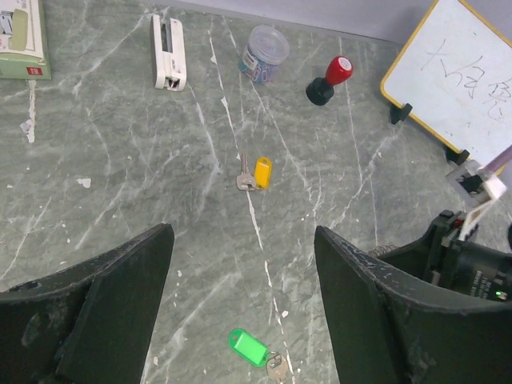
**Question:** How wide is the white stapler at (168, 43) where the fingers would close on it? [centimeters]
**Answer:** Around 4.0 centimeters

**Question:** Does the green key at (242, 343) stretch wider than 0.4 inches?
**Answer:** Yes

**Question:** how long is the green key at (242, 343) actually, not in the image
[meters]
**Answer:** Around 0.049 meters

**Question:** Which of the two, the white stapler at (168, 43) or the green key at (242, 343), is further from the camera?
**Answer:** The white stapler

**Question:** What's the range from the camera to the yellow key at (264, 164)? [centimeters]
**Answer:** Around 41.8 centimeters

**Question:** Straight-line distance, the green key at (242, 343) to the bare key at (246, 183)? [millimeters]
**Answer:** Around 184 millimeters

